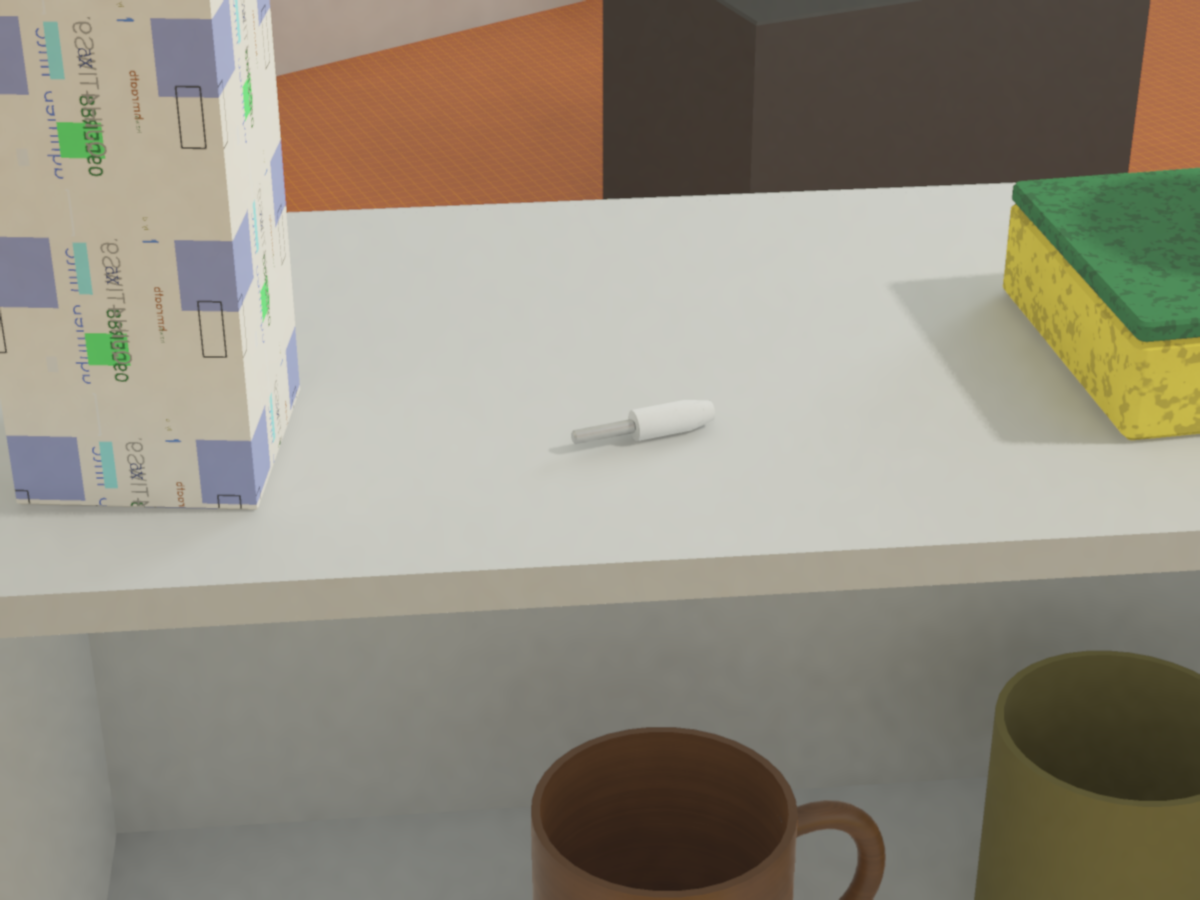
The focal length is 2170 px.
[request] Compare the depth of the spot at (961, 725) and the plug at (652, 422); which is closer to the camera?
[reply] the plug at (652, 422)
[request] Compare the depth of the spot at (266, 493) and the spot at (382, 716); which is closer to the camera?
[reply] the spot at (266, 493)
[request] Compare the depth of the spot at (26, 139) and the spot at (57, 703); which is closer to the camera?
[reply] the spot at (26, 139)
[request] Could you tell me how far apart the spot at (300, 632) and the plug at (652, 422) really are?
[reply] 26.4 cm
